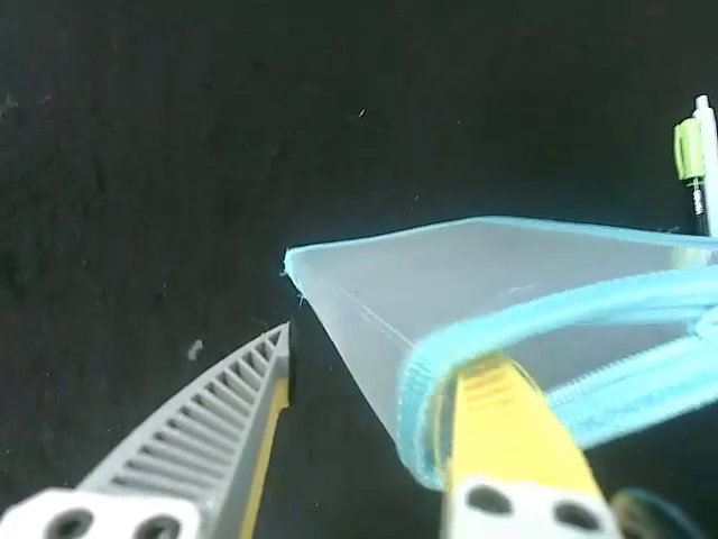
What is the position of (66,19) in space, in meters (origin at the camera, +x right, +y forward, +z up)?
(-0.189, 0.345, 0.164)

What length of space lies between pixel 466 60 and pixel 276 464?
290mm

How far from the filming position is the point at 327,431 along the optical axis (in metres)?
0.304

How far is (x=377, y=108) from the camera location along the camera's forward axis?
0.344 m

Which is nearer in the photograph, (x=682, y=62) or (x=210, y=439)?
(x=210, y=439)

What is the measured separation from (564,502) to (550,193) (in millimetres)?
293

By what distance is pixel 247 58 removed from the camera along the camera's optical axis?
1.136 feet

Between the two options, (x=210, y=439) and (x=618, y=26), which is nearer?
(x=210, y=439)

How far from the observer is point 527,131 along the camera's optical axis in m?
0.345

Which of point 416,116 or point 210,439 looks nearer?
point 210,439

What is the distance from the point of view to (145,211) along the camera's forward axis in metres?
0.324

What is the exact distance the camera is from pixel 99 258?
317 mm

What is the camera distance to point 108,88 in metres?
0.338

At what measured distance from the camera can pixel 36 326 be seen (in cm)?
30.7

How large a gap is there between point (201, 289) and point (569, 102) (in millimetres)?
275

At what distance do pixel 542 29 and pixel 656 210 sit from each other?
0.147m

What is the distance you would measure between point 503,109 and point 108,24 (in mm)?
273

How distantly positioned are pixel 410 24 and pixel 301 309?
211 mm

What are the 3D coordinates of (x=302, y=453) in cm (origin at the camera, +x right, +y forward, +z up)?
(-2.6, 30.1, -11.2)

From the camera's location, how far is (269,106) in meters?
0.341

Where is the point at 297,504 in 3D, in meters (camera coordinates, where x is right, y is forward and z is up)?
(-0.028, 0.295, -0.139)
